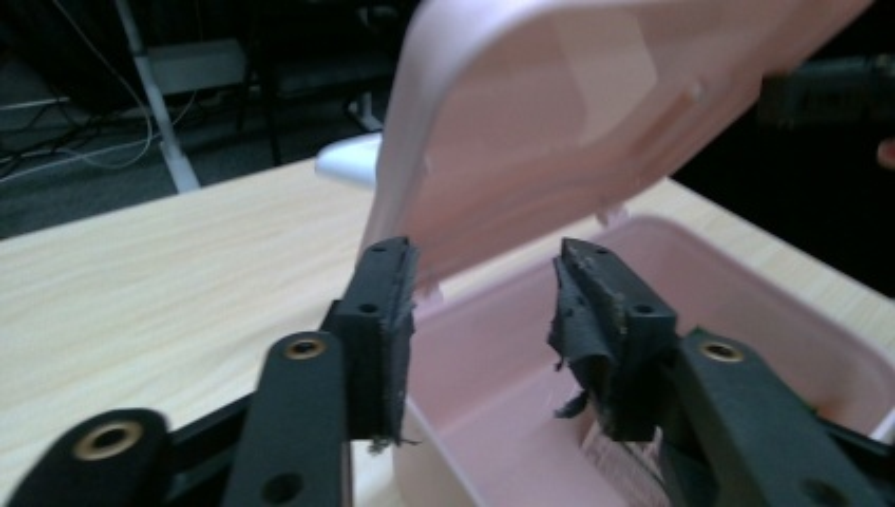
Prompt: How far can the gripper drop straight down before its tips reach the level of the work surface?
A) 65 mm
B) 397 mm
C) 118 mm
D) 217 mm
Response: D

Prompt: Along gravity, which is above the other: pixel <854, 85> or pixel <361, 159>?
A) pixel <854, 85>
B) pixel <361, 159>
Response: A

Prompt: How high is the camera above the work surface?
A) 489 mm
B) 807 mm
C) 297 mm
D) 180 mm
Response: C

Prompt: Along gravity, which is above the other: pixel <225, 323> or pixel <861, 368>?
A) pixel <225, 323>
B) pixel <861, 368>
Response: B

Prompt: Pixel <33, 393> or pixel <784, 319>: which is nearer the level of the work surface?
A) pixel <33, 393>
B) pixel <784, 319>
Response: A

